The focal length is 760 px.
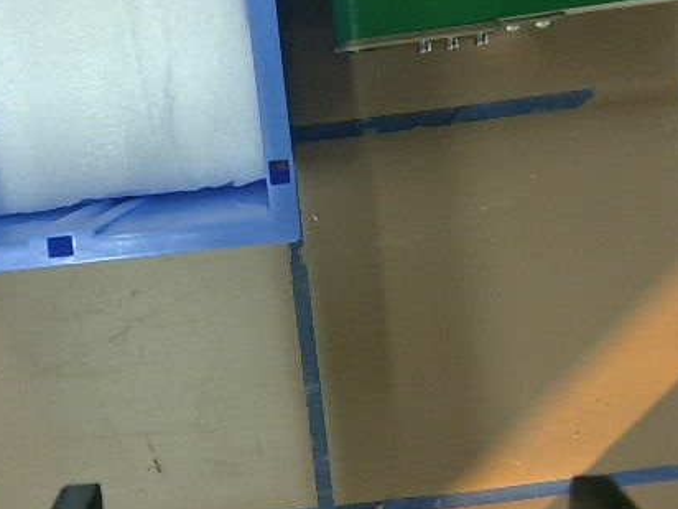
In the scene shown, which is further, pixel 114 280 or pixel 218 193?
pixel 114 280

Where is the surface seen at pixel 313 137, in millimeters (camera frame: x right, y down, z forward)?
(-15, -68, 442)

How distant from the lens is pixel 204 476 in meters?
0.47

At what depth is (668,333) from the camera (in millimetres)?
481

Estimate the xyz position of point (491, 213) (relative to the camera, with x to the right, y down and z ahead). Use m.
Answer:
(0.089, -0.024, 0.459)

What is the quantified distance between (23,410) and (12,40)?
0.22 meters

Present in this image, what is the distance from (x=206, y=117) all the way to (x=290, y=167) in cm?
11.6

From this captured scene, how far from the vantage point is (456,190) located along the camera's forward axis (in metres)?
0.46

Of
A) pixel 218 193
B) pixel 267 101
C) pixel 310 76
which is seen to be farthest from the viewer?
pixel 310 76

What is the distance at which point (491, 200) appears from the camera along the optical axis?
0.46m

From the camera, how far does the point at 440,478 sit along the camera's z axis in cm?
48.3

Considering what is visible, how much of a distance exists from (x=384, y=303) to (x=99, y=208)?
176mm

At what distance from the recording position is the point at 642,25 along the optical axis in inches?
17.65

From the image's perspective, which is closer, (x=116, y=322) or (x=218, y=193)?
(x=218, y=193)

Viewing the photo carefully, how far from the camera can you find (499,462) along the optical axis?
0.48 m

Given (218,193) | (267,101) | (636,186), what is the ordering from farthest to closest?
(636,186) → (218,193) → (267,101)

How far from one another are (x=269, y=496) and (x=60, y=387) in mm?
144

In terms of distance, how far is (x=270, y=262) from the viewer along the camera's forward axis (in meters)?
0.45

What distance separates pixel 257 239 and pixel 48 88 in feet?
0.56

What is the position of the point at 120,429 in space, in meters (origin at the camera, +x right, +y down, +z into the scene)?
(-0.133, 0.107, 0.460)

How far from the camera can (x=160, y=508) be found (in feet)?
1.54

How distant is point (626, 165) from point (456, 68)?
11.5cm

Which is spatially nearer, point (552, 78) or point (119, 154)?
point (119, 154)
